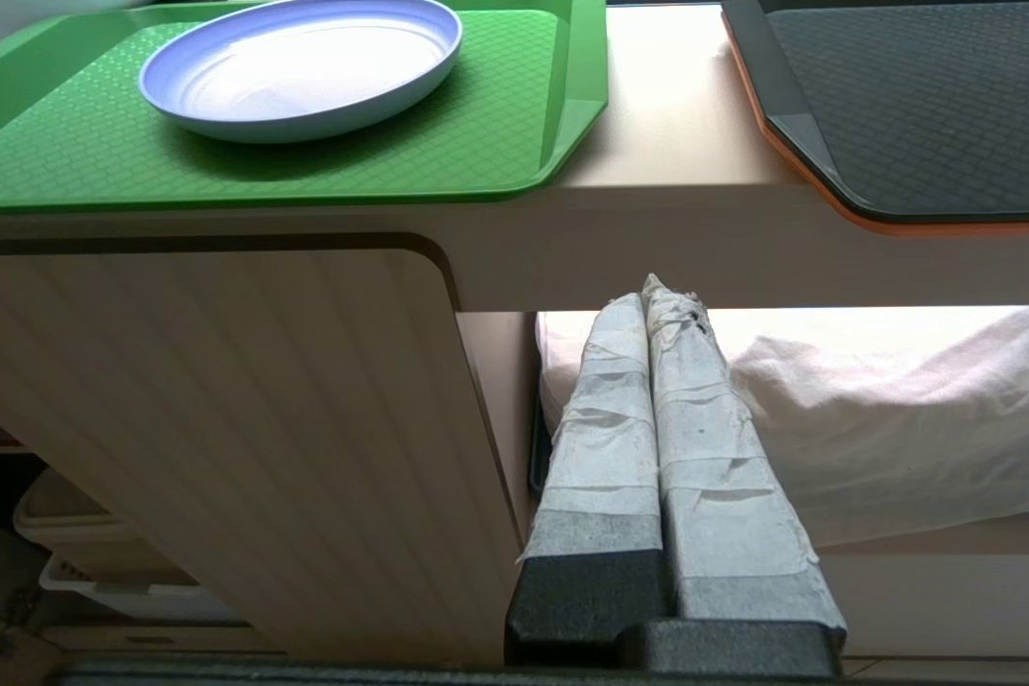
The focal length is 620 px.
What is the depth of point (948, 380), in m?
0.598
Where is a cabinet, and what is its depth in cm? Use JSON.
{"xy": [218, 428], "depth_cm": 49.4}
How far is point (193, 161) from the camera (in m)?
0.351
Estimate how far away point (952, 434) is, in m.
0.617
